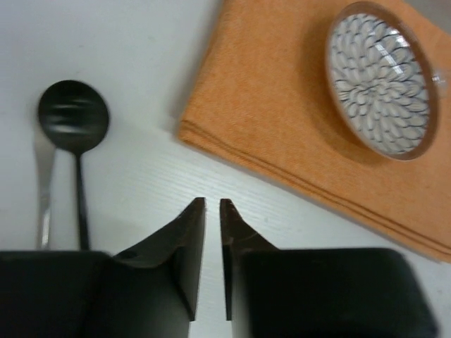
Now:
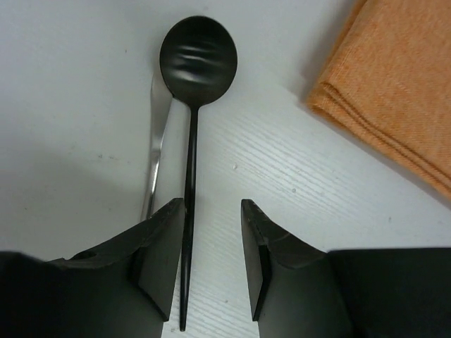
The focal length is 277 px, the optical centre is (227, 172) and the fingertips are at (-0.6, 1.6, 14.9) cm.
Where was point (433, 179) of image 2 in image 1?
[289, 181]
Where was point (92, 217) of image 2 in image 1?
out of view
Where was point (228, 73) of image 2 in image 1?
[102, 123]
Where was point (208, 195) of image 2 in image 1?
[101, 228]
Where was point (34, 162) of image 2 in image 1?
out of view
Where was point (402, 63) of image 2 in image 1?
[246, 99]
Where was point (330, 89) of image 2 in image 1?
[190, 124]
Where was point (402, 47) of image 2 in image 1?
[243, 87]
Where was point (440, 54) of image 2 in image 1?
[274, 90]
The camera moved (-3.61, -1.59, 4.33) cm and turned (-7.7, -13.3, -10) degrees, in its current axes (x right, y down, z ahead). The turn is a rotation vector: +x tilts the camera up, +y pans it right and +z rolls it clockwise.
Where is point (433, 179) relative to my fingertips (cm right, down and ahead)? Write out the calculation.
In image 1: (289, 181)
Lens distortion: small
With the camera's turn undone = (289, 181) rotated by (7.7, 13.3, 10) degrees = (362, 160)
Parallax in x = 362 - 433 = -71 px
Pixels from centre = 362 - 227 = 135 px
Depth = (focal length * move right - pixels from centre * move ahead) / parallax = (277 * (-3.61) - 135 * 4.33) / (-71) = (-999.97 - 584.55) / (-71) = -1584.52 / (-71) = 22.3 cm
Right of the camera: about 16.9 cm
Down from the camera: about 0.5 cm
From the fingertips = (right, down, depth) - fingertips = (16.9, 0.5, 22.3) - (-0.6, 1.6, 14.9) = (17.5, -1.1, 7.4) cm
Between the fingers? no
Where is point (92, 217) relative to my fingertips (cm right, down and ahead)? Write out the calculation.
In image 1: out of view, so can't triangulate
Depth: about 17.7 cm
Right of the camera = (x - centre x) * depth / focal length = (92 - 227) * 17.7 / 277 = -8.6 cm
Down from the camera = (y - centre y) * depth / focal length = (217 - 172) * 17.7 / 277 = 2.9 cm
From the fingertips = (right, down, depth) - fingertips = (-8.6, 2.9, 17.7) - (-0.6, 1.6, 14.9) = (-8.0, 1.3, 2.8) cm
Between the fingers? no
